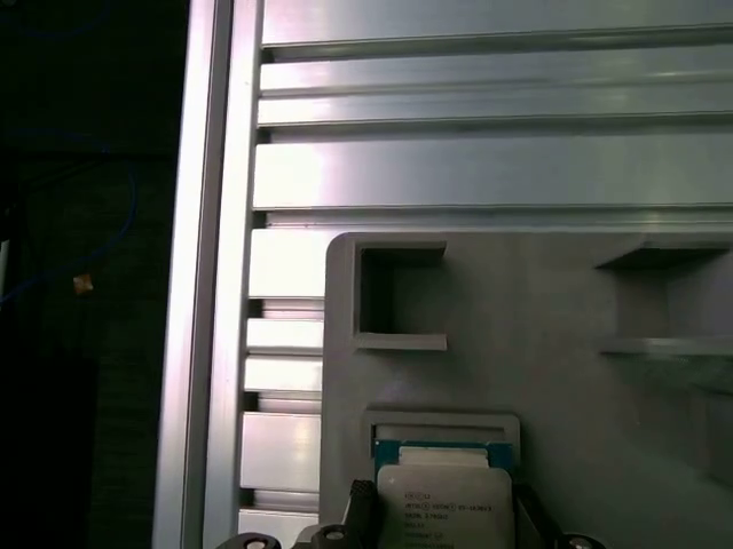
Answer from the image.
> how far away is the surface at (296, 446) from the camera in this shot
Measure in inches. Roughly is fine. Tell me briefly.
7 inches from the camera.
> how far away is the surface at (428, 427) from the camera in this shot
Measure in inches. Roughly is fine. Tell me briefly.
7 inches from the camera.
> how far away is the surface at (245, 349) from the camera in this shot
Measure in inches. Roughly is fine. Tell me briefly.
8 inches from the camera.
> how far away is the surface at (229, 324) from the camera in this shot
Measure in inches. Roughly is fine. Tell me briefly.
8 inches from the camera.
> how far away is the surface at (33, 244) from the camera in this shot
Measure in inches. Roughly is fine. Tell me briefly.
45 inches from the camera.
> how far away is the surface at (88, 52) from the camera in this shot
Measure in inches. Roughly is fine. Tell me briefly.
47 inches from the camera.
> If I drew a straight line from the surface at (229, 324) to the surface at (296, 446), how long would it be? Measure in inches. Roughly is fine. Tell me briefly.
~2 inches
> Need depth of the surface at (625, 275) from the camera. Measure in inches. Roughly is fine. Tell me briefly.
Its depth is about 7 inches.
